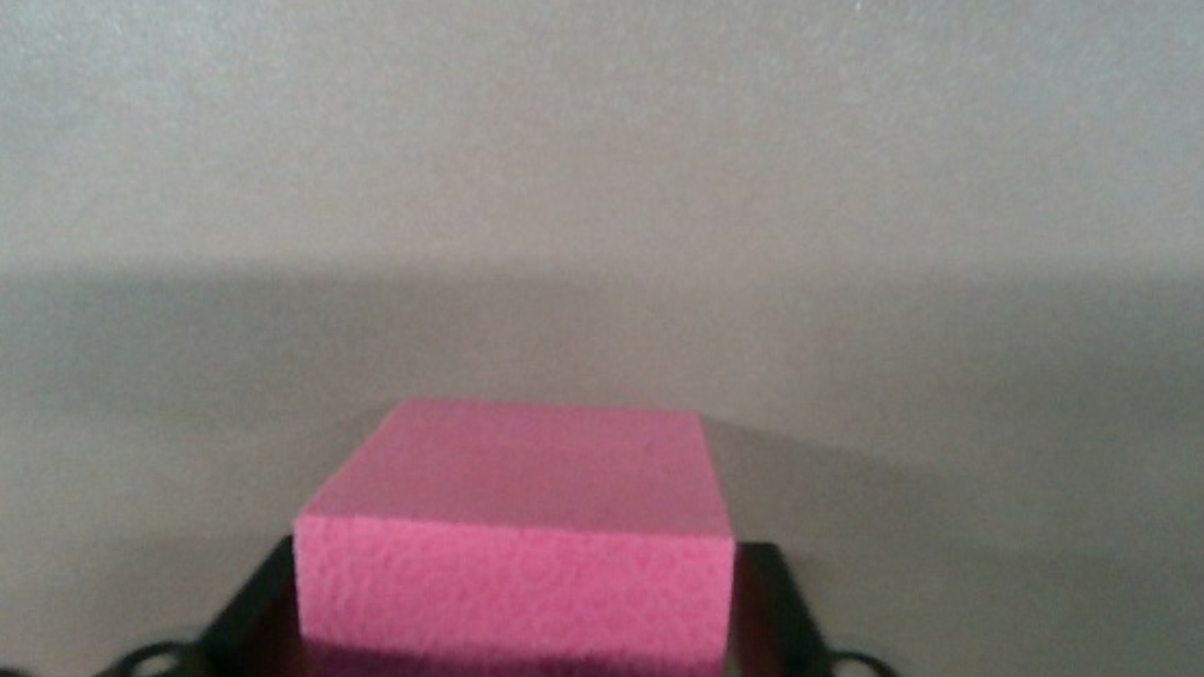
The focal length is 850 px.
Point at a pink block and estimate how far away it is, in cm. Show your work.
Position in the image: (517, 564)
Edge pixels: (299, 596), (728, 596)
Span in the image = 728 − 299 = 429 px
Real span ≈ 6.1 cm
Depth = focal length × real span / span in the image = 850 × 6.1 / 429 = 12.1 cm
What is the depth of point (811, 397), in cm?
16.7
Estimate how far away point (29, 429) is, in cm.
17.6
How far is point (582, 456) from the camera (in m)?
0.14
